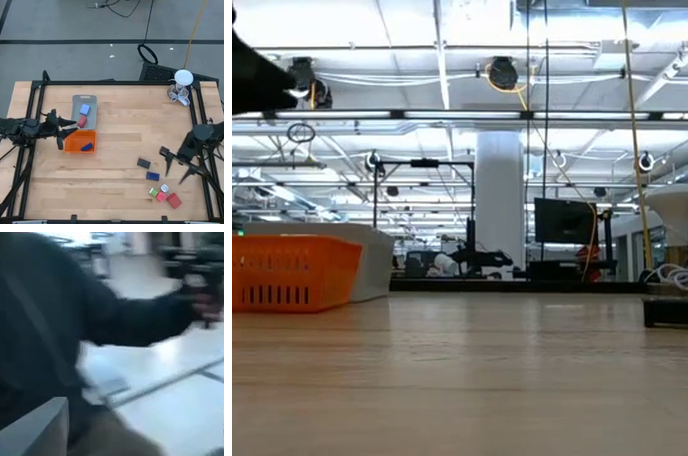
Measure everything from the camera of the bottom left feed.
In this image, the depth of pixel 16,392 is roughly 21.1 in.
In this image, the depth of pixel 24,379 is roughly 21.2 in.
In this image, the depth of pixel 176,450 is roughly 72.8 in.
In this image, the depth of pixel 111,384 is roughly 110.5 in.
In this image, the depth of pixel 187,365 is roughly 116.1 in.
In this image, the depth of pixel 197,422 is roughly 81.8 in.
